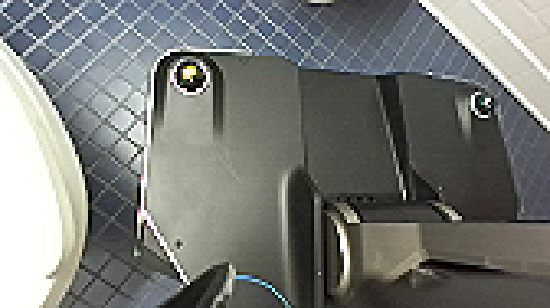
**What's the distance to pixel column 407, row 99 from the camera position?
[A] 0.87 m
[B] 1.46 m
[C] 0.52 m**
C

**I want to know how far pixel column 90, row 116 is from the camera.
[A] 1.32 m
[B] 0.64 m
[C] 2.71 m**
B

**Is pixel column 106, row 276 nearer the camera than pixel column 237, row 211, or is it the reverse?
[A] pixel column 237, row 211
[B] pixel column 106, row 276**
A

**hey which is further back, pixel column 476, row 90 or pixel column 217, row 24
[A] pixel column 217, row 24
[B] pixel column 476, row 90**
A

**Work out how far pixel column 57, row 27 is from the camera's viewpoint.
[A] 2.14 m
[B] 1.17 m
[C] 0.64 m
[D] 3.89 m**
C

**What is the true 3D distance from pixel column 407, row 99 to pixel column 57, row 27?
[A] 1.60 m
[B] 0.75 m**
B

